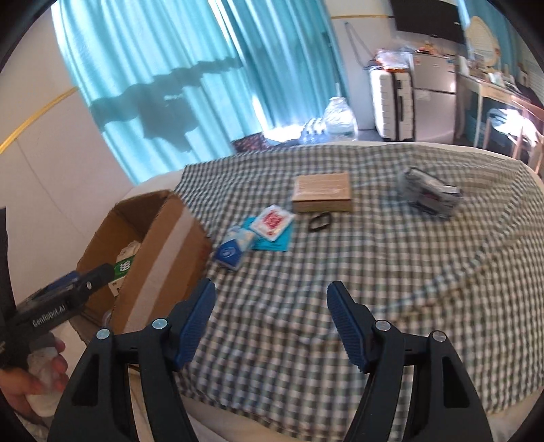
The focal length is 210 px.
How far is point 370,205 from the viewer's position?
34.6 centimetres

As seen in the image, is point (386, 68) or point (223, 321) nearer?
point (223, 321)

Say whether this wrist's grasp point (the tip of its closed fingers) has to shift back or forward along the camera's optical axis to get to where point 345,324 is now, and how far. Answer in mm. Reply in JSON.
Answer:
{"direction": "back", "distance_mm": 47}

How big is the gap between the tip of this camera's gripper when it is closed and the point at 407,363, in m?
0.091

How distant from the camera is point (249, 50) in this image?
1452 mm

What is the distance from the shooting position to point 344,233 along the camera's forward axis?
12.97 inches

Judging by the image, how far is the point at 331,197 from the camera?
344 millimetres

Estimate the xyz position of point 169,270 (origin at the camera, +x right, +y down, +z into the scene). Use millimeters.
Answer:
(-152, 64, 281)

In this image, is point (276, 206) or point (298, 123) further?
point (298, 123)

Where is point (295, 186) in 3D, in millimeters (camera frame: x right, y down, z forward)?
(43, -78, 390)

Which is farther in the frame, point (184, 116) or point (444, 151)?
point (184, 116)

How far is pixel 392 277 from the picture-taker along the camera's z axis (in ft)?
0.833

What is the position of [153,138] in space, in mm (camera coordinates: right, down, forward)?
(-606, -454, 880)

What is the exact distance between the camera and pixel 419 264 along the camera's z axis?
248mm

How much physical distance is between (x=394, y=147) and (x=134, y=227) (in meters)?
0.622

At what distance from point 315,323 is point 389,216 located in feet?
0.708

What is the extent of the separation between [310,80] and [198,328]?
214.4 cm

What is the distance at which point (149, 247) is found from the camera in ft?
0.829

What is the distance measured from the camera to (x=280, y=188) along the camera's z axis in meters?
0.435

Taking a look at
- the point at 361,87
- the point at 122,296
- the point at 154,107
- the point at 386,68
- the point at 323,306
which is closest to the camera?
the point at 122,296

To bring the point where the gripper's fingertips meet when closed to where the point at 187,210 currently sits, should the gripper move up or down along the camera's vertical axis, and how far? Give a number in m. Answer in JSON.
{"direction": "up", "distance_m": 0.066}

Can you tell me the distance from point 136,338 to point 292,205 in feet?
1.184

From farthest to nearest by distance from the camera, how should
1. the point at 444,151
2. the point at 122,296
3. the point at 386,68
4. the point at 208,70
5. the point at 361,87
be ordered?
1. the point at 361,87
2. the point at 208,70
3. the point at 386,68
4. the point at 444,151
5. the point at 122,296

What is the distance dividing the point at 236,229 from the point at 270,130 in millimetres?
2032

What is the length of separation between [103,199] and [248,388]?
2.683ft

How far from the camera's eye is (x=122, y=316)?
191 millimetres

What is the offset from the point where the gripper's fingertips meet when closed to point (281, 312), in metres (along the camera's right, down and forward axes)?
(0.011, 0.081, 0.146)
